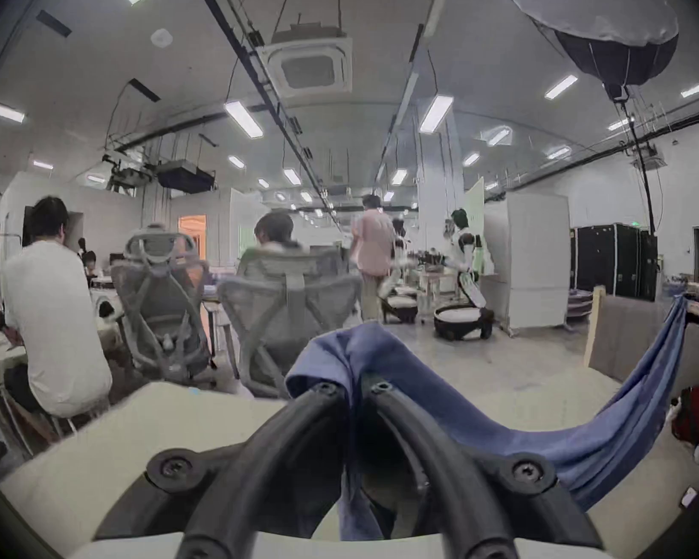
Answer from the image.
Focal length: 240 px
farther of the point at column 207, row 211 and the point at column 297, row 60: The point at column 207, row 211.
front-most of the point at column 239, row 122, the point at column 453, row 139: The point at column 239, row 122.
the point at column 448, row 131 camera depth: 495 centimetres.
farther item, the point at column 169, row 142 vs the point at column 343, row 80: The point at column 169, row 142.
